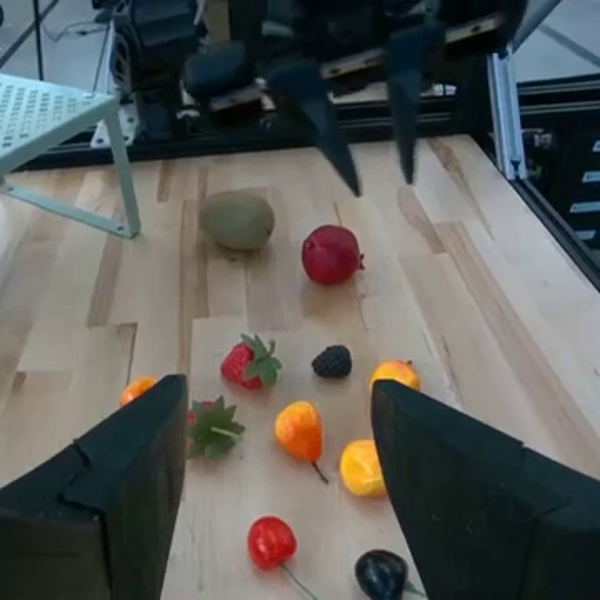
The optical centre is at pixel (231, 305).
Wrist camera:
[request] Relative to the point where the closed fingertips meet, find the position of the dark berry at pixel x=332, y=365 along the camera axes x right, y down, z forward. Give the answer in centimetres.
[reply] [5.8, 2.2, 25.4]
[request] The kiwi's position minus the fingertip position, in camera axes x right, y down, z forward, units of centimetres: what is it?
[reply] [-0.6, -10.1, 35.8]
